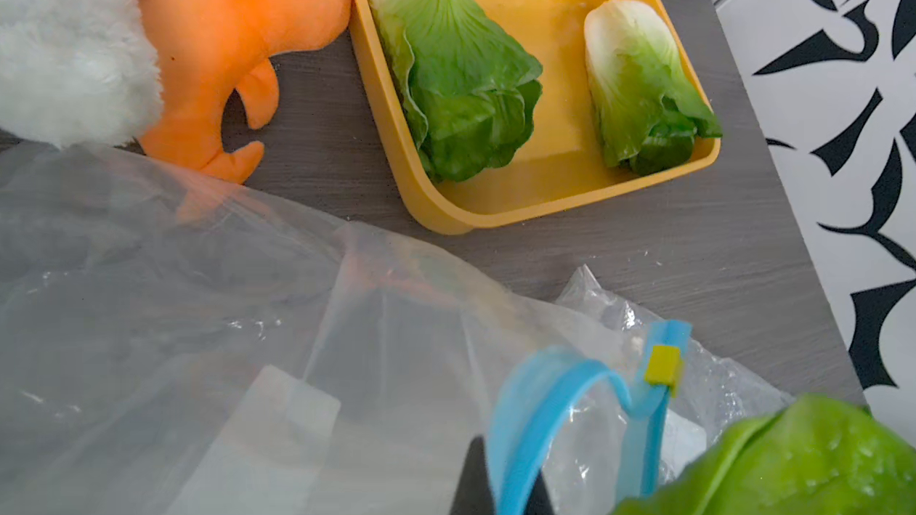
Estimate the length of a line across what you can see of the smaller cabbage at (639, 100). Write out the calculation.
Actual span: about 16.5 cm
Edges: (592, 11), (674, 165)
Span in pixels = sqrt((674 - 592)^2 + (165 - 11)^2) = 174 px
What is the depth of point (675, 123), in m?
0.435
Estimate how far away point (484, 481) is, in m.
0.080
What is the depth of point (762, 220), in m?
0.612
